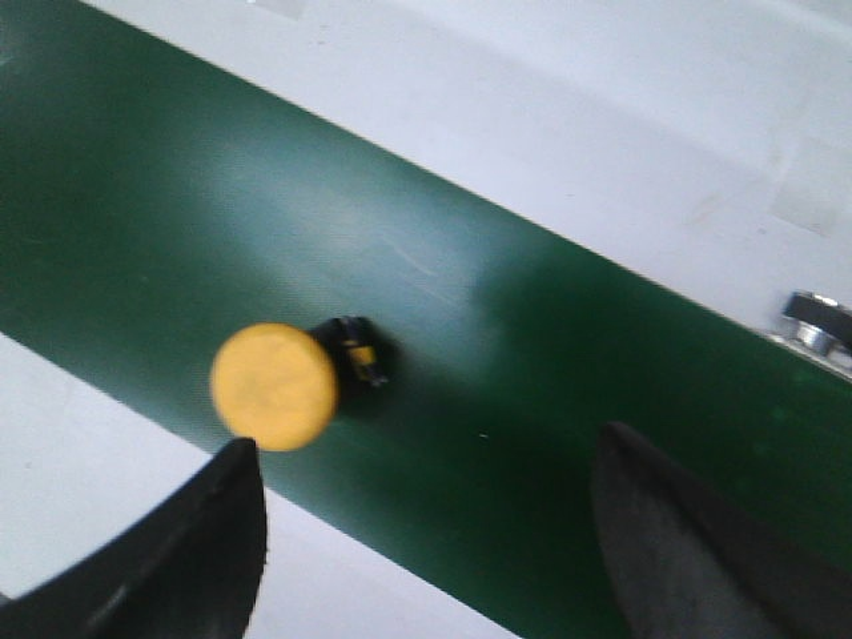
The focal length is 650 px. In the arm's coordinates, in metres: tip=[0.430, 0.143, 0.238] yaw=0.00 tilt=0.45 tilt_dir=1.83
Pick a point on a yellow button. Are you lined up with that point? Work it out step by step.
Yellow button: at (273, 382)
Where the gripper would land: (479, 410)
Offset right in the picture ≈ -0.058 m
Offset up in the picture ≈ 0.015 m
Picture right, in the arm's axes = (cos(yaw), sin(yaw)) = (cos(0.00), sin(0.00)) = (1.000, 0.000)
Picture up, in the arm's axes = (-sin(yaw), cos(yaw)) = (0.000, 1.000)
Move = offset right × picture right + offset up × picture up = -0.058 × (1.000, 0.000) + 0.015 × (0.000, 1.000) = (-0.058, 0.015) m
Goal = tip + move = (0.430, 0.143) + (-0.058, 0.015) = (0.372, 0.158) m
Length of the move = √((-0.058)² + 0.015²) = 0.060 m
Lined up (within 0.02 m)? 0.060 ≥ 0.02, so no
